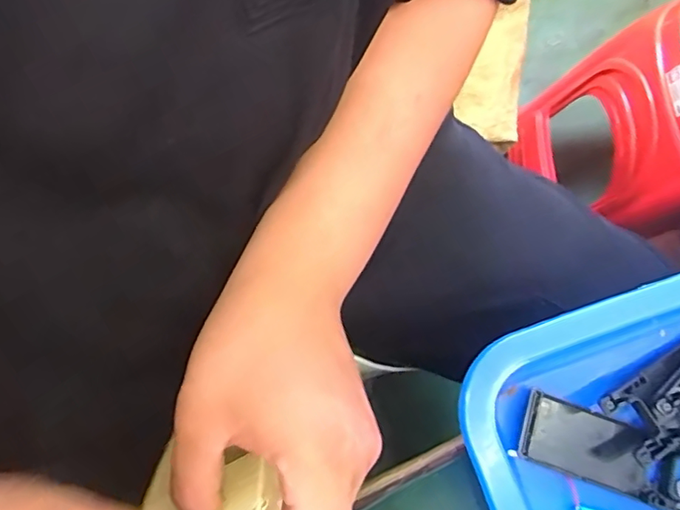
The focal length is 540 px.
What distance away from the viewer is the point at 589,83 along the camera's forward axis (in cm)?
81.7

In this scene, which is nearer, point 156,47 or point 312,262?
point 156,47

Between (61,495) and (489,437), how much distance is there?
193mm

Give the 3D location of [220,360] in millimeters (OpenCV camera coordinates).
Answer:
(-54, 47, 239)

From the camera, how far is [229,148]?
22.5 centimetres

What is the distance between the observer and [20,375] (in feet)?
0.78

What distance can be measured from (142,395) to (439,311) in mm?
236

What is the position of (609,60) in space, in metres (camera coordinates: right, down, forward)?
(0.386, -0.282, 0.780)

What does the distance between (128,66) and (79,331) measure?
13.7 cm

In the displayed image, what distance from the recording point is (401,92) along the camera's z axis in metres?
0.29

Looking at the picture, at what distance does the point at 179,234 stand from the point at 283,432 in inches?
4.06

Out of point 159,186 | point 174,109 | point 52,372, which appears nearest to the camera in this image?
point 174,109

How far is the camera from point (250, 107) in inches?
8.32

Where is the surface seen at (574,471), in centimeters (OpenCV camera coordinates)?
(12.8, 11.9, 30.6)

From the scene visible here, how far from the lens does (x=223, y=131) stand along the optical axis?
21.5 centimetres

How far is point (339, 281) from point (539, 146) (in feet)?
2.62

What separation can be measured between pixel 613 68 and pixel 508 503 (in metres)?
0.70

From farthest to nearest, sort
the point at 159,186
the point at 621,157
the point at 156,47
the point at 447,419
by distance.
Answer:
the point at 621,157, the point at 447,419, the point at 159,186, the point at 156,47

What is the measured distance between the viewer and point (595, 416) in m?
0.31

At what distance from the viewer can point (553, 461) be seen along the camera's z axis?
0.30 metres

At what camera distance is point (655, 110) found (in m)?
0.69

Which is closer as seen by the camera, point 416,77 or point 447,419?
point 416,77

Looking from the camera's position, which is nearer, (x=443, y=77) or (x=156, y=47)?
(x=156, y=47)
